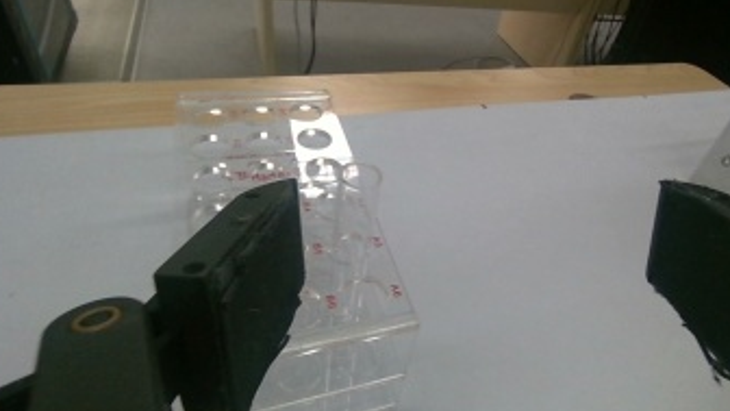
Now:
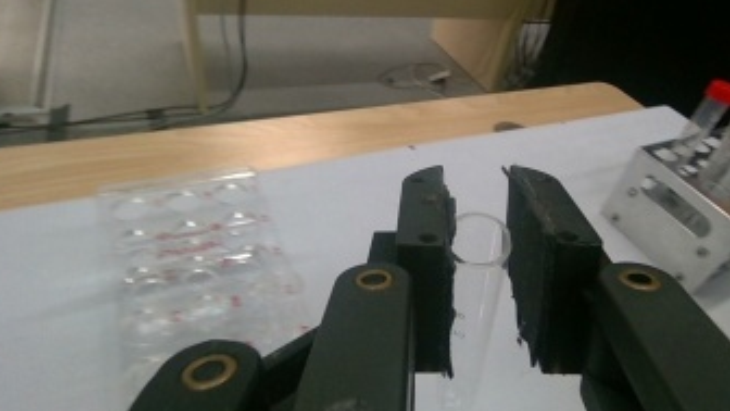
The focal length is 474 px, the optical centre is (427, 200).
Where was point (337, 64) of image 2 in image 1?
[402, 54]
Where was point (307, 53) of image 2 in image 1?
[373, 43]
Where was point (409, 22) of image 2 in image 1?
[475, 17]
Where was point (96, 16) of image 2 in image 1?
[181, 2]
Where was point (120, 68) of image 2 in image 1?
[198, 50]
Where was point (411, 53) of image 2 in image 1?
[476, 47]
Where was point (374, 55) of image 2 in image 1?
[439, 48]
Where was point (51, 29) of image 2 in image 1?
[140, 13]
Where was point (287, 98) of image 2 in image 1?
hidden
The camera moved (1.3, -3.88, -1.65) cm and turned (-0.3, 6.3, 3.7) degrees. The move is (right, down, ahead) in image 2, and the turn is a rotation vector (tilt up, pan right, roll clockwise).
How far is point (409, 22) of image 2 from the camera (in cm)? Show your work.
Same point in image 1: (475, 17)
Lens distortion: small
With the camera's turn undone = (475, 17) rotated by (0.3, -6.3, -3.7) degrees = (411, 14)
Parallax in y = 14 - 22 = -8 px, too small to triangulate
Estimated depth ≈ 249.1 cm
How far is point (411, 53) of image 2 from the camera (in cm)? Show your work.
Same point in image 1: (476, 47)
Lens distortion: small
With the camera's turn undone = (476, 47) rotated by (0.3, -6.3, -3.7) degrees = (414, 44)
Parallax in y = 44 - 53 = -9 px, too small to triangulate
Estimated depth ≈ 220.3 cm
